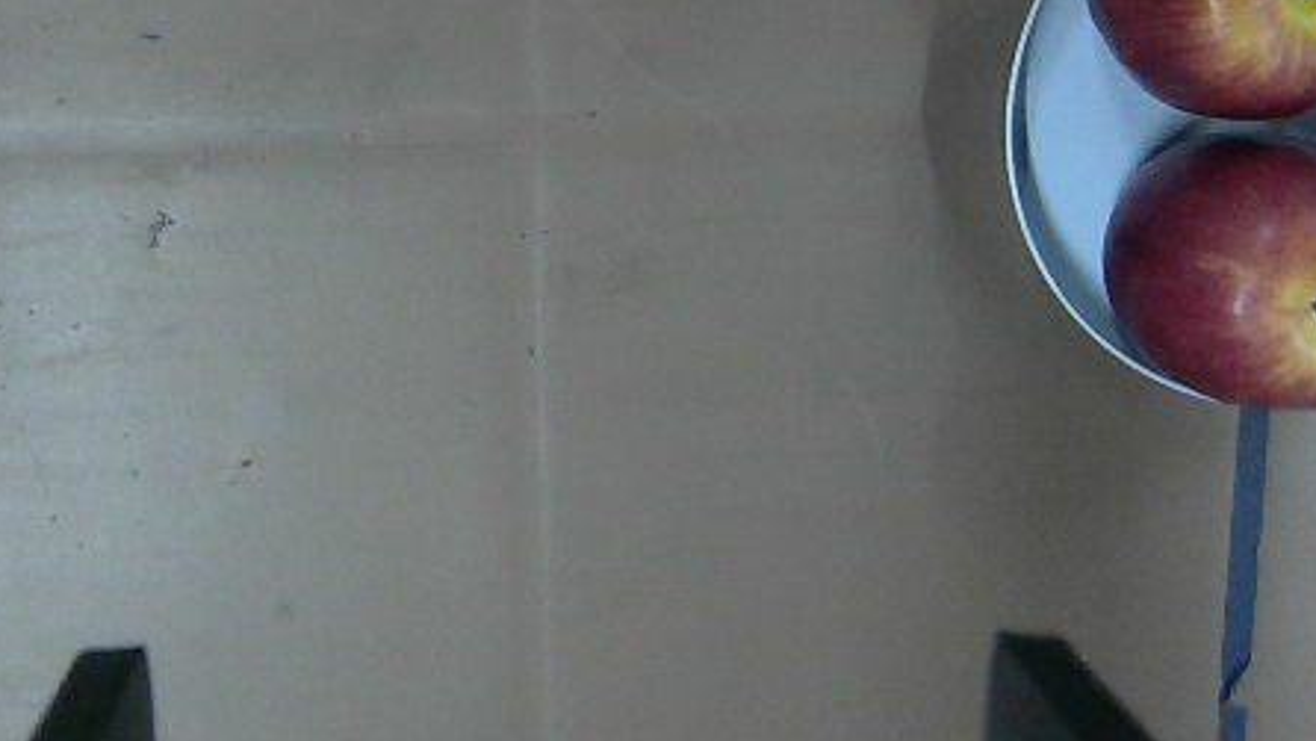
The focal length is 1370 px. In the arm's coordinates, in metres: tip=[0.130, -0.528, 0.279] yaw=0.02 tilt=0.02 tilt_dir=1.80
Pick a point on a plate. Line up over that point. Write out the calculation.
Plate: pixel (1046, 104)
Spot straight below the gripper: (509, 293)
Error right in the picture ≈ 0.163 m
Error up in the picture ≈ 0.056 m
Picture right, in the arm's axes = (cos(yaw), sin(yaw)) = (cos(0.02), sin(0.02)) = (1.000, 0.020)
Picture up, in the arm's axes = (-sin(yaw), cos(yaw)) = (-0.020, 1.000)
Move = error right × picture right + error up × picture up = 0.163 × (1.000, 0.020) + 0.056 × (-0.020, 1.000) = (0.162, 0.059) m
Target = tip + move = (0.130, -0.528) + (0.162, 0.059) = (0.292, -0.469) m
Length of the move = √(0.162² + 0.059²) = 0.172 m
Already lined up (within 0.02 m)? 0.172 ≥ 0.02, so no
